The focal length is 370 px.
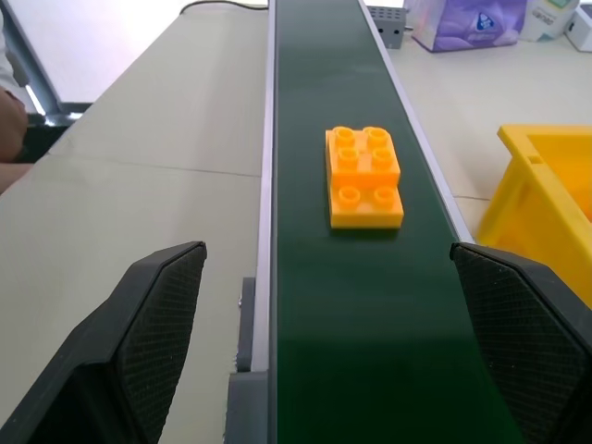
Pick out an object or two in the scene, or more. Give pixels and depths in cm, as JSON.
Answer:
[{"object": "block", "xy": [363, 176], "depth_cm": 15.7}]

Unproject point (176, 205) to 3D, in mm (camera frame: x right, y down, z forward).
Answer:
(-88, -13, 268)

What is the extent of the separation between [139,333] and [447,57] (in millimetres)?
479

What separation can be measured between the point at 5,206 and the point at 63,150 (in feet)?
0.24

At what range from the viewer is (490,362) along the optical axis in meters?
0.08

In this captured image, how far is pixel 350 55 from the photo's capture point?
0.907 ft

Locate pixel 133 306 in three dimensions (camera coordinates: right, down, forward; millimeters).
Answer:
(-29, 15, 64)

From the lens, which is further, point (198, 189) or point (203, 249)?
point (198, 189)

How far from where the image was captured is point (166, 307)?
0.243 ft

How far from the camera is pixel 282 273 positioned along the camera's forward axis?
140mm

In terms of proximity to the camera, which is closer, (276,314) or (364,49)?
(276,314)

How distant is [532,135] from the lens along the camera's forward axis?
0.20 meters

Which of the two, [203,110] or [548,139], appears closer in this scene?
[548,139]

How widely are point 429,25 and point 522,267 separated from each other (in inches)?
17.69

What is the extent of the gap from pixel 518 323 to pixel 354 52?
0.26 metres

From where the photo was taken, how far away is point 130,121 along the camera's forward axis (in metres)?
0.34

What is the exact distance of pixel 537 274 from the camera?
7.1cm

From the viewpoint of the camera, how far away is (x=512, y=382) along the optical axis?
7.4 centimetres
